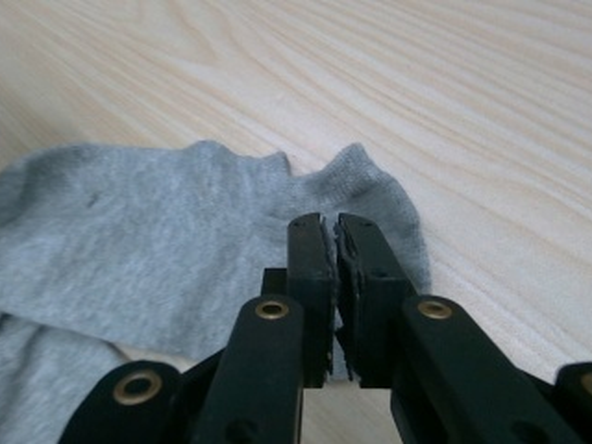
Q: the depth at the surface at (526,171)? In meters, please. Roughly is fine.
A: About 0.15 m
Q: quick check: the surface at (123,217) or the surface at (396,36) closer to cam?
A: The surface at (123,217)
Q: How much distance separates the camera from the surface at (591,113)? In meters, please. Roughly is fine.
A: About 0.16 m
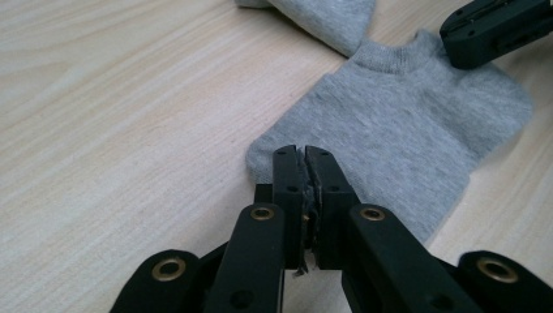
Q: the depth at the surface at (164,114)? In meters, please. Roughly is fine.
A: About 0.13 m
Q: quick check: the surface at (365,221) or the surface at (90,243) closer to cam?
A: The surface at (365,221)
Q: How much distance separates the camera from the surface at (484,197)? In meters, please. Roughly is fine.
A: About 0.12 m
